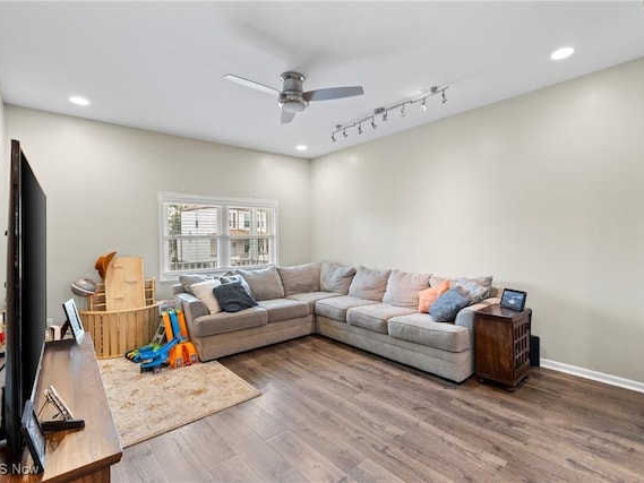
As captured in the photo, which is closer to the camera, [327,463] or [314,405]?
[327,463]

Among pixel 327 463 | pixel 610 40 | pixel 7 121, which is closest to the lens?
pixel 327 463

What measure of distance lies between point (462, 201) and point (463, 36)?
2007 mm

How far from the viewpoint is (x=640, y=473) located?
1.86 meters

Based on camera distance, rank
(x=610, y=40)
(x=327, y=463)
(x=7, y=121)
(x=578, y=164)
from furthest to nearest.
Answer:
1. (x=7, y=121)
2. (x=578, y=164)
3. (x=610, y=40)
4. (x=327, y=463)

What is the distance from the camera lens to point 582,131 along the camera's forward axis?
3.08 m

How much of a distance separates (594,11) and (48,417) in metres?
3.73

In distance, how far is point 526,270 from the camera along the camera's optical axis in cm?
349

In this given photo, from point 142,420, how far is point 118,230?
2665mm

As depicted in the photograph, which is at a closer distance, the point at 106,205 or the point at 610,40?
the point at 610,40

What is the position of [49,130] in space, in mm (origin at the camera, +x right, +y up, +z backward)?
(-3102, 1266, -4012)

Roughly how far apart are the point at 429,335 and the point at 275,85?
2842 millimetres

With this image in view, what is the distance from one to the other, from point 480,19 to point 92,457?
3097 millimetres

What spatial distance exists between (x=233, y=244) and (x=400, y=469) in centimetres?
425

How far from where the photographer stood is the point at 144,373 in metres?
3.52

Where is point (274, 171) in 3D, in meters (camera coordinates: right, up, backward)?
(-0.82, 1.22, -5.93)

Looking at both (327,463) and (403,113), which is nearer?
(327,463)

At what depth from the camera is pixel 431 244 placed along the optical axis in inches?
173

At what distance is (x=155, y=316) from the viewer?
4357 mm

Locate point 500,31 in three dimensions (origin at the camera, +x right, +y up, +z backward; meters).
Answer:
(1.31, 1.54, -2.40)

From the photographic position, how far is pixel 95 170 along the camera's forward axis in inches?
169

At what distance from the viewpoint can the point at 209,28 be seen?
2.44m

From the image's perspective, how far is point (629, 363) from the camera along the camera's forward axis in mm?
2846
